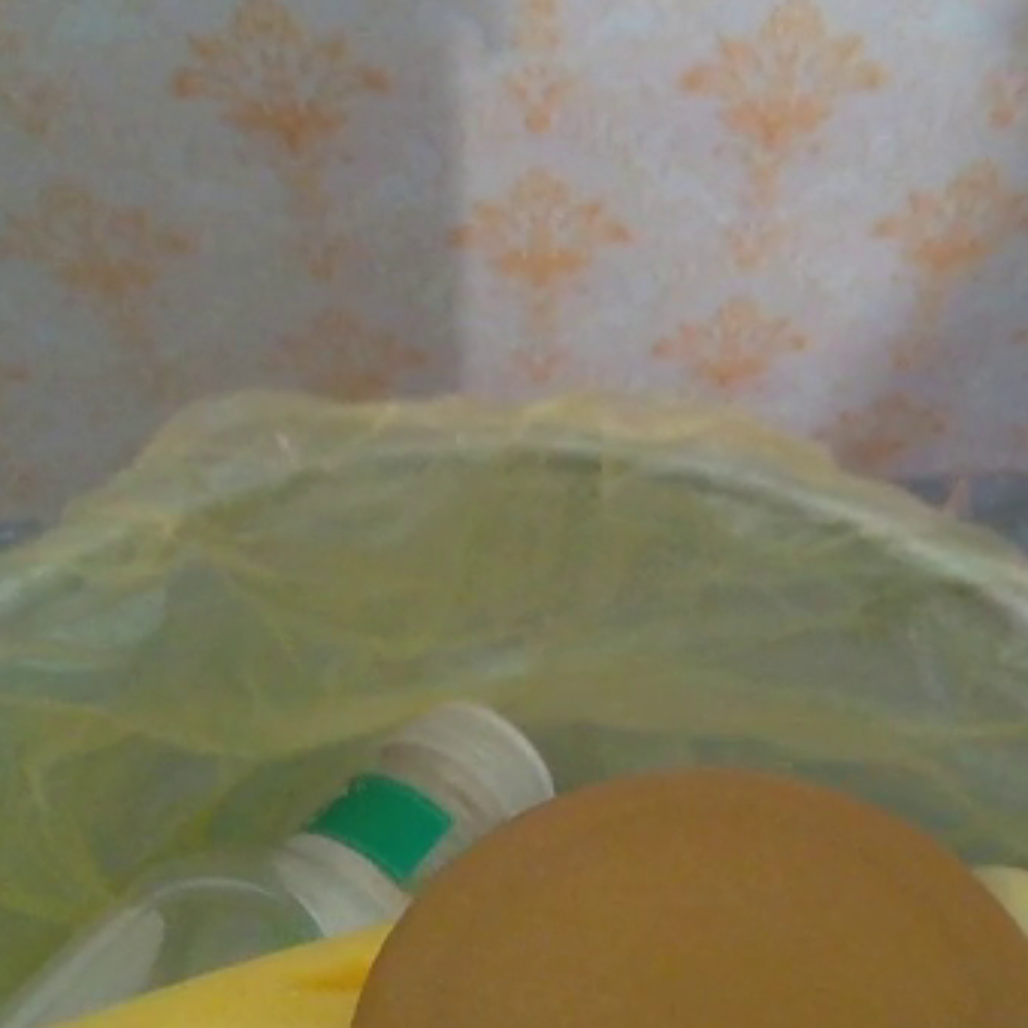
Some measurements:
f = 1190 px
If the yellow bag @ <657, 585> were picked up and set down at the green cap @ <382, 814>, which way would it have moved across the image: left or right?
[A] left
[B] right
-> [A] left
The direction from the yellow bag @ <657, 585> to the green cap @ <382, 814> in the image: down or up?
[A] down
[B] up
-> [A] down
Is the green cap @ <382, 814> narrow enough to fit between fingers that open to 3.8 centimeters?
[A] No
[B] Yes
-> [B] Yes
